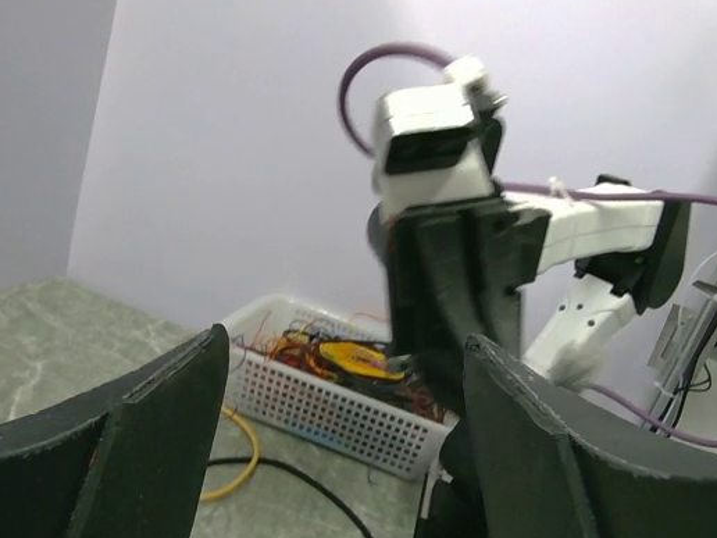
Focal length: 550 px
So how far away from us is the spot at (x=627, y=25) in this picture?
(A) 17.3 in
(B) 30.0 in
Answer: (B) 30.0 in
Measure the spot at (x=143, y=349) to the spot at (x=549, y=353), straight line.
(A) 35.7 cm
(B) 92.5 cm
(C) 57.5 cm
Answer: (C) 57.5 cm
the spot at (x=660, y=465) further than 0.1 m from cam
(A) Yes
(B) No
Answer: (B) No
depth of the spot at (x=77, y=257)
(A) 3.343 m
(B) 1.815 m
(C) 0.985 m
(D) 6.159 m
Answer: (C) 0.985 m
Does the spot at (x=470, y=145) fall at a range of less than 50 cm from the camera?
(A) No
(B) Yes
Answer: (B) Yes
